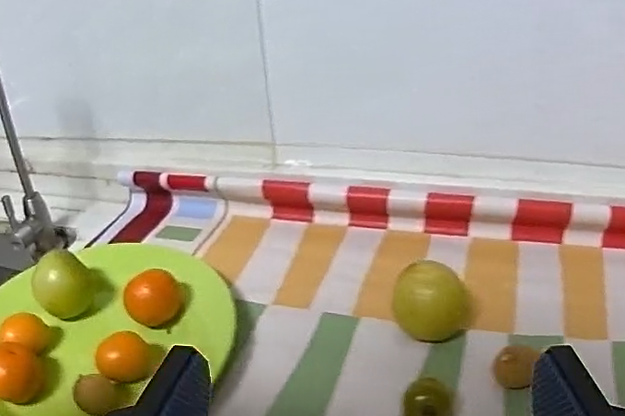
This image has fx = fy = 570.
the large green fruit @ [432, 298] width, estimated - 1.9 inches
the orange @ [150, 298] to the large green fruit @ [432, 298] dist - 7.2 inches
